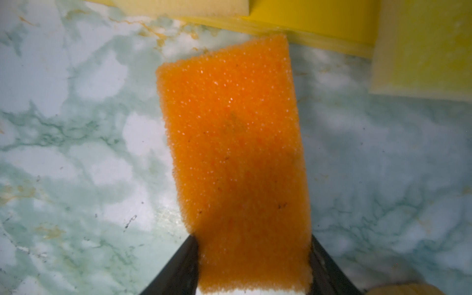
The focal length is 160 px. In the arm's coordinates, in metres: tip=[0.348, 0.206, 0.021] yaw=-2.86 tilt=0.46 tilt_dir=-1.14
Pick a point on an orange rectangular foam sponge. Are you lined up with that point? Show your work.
Orange rectangular foam sponge: pixel (227, 92)
Going straight down, the gripper lands at: (245, 238)
Error right in the picture ≈ -0.008 m
Error up in the picture ≈ 0.073 m
Picture right, in the arm's axes = (cos(yaw), sin(yaw)) = (cos(-2.86), sin(-2.86)) = (-0.961, -0.278)
Picture up, in the arm's axes = (-sin(yaw), cos(yaw)) = (0.278, -0.961)
Move = error right × picture right + error up × picture up = -0.008 × (-0.961, -0.278) + 0.073 × (0.278, -0.961) = (0.028, -0.068) m
New position = tip + move = (0.348, 0.206) + (0.028, -0.068) = (0.376, 0.138) m
Distance to move = √(0.028² + (-0.068)²) = 0.074 m
Lined up (within 0.02 m)? 0.074 ≥ 0.02, so no
